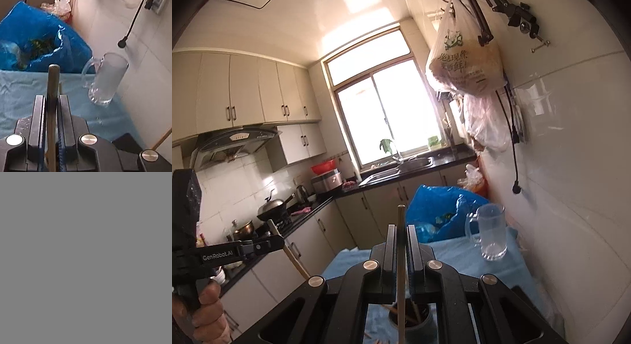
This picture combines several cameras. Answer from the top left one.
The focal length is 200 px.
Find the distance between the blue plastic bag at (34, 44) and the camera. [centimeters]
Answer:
about 86.8cm
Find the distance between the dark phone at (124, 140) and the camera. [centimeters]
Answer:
about 53.6cm
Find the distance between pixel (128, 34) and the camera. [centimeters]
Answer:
about 76.0cm
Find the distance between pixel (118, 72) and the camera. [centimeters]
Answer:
about 55.3cm
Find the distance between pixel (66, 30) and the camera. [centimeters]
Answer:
about 81.8cm
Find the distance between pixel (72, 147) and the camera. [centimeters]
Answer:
about 8.2cm
